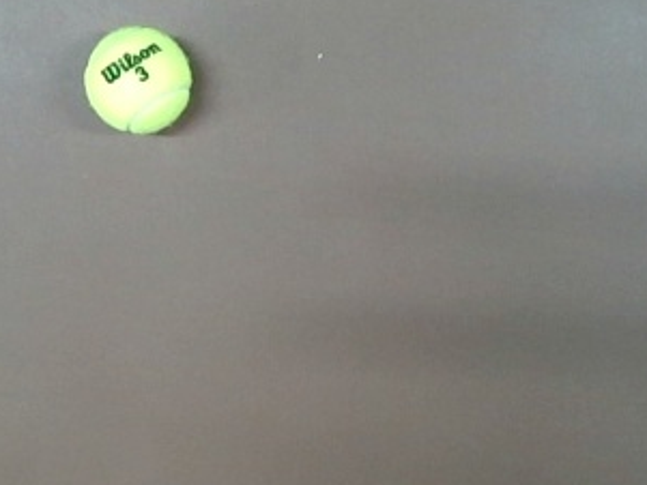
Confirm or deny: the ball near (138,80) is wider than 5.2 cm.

Yes

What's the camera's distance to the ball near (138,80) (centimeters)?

52.2 cm

